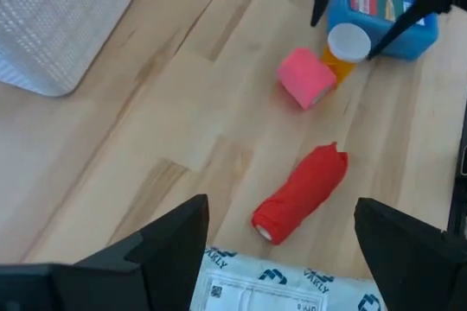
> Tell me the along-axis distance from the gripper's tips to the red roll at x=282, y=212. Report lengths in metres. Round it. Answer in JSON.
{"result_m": 0.15}
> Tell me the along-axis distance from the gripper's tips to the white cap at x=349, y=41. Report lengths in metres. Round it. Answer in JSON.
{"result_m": 0.24}
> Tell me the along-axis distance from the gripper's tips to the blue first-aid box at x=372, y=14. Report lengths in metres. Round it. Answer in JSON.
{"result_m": 0.30}
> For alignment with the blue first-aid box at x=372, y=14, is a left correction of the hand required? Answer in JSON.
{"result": false}
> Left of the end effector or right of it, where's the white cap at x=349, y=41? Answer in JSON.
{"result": "right"}
